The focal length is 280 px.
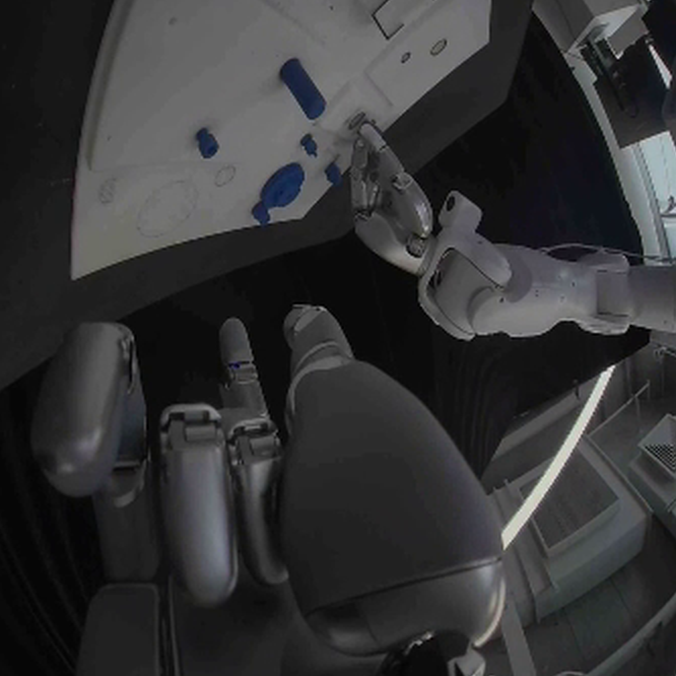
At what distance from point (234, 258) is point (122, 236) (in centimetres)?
25.3

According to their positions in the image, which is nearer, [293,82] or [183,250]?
[293,82]

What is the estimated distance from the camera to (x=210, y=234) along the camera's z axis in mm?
306

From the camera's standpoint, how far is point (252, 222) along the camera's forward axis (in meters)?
0.362

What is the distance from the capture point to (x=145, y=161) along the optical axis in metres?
0.138

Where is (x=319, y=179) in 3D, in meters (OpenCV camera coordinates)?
(-0.024, -0.194, 0.395)

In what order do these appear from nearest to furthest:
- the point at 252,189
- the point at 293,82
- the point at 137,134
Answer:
the point at 137,134
the point at 293,82
the point at 252,189

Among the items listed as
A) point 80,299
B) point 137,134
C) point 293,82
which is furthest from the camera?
point 80,299

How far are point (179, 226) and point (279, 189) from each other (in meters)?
0.121

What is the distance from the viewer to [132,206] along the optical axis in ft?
0.574

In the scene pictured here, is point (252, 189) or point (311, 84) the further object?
point (252, 189)

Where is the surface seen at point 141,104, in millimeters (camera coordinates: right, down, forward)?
(-102, -107, 106)

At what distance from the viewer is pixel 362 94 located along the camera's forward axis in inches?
10.08

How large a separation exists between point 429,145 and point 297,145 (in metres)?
0.432

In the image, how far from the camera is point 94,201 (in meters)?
0.140

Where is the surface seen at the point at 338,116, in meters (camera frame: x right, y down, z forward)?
(0.004, -0.192, 0.265)

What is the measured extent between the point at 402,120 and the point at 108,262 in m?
0.427

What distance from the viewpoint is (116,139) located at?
0.109 metres

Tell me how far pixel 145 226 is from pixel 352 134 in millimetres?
254

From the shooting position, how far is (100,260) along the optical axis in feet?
0.610

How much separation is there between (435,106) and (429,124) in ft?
0.208

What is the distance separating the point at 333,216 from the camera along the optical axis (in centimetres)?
61.1

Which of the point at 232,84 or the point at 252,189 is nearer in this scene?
the point at 232,84
